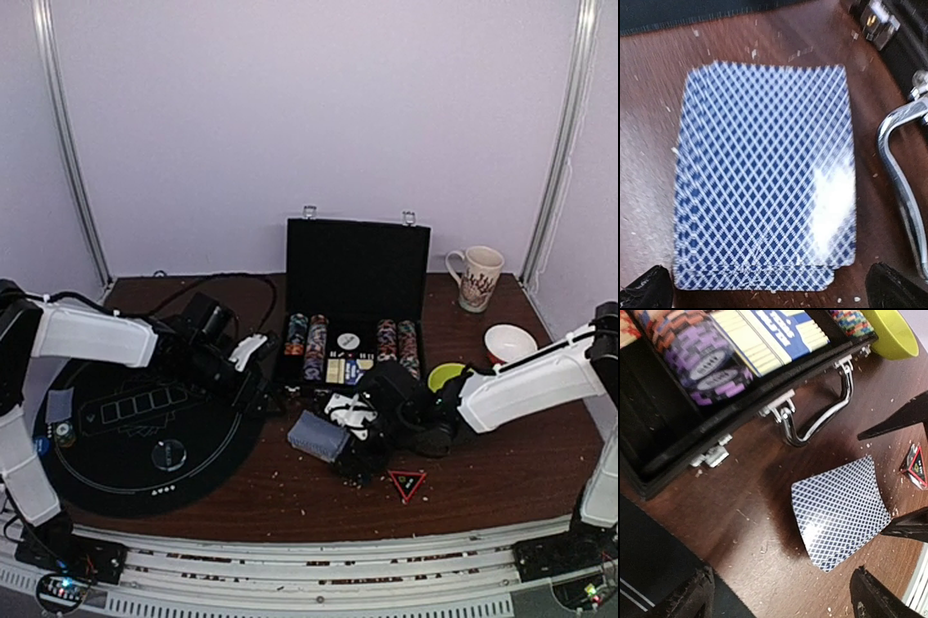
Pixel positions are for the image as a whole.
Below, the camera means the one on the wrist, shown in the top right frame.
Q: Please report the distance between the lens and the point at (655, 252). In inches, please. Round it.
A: 4 in
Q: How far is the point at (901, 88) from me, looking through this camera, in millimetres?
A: 129 mm
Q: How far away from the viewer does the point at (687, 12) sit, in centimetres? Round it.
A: 13 cm
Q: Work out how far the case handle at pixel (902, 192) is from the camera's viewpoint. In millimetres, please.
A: 107 mm
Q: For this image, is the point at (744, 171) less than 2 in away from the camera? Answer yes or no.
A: No
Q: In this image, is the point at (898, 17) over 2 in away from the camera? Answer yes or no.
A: Yes
